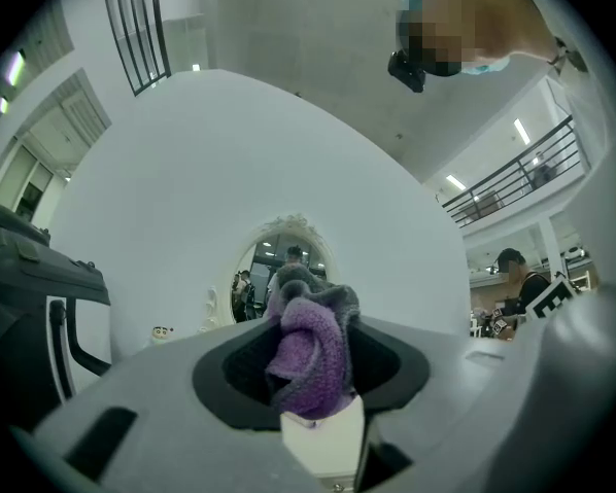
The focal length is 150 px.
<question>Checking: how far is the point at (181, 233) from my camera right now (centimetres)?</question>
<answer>Approximately 60.3 centimetres.</answer>
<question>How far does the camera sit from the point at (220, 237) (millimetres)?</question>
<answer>Approximately 655 millimetres.</answer>
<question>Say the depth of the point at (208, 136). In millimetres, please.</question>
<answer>Approximately 791 millimetres.</answer>
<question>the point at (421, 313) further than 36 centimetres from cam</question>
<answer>Yep.</answer>
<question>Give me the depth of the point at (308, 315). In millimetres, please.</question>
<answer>Approximately 94 millimetres.</answer>
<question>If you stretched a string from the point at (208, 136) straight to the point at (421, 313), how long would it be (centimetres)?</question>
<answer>Approximately 182.2 centimetres.</answer>
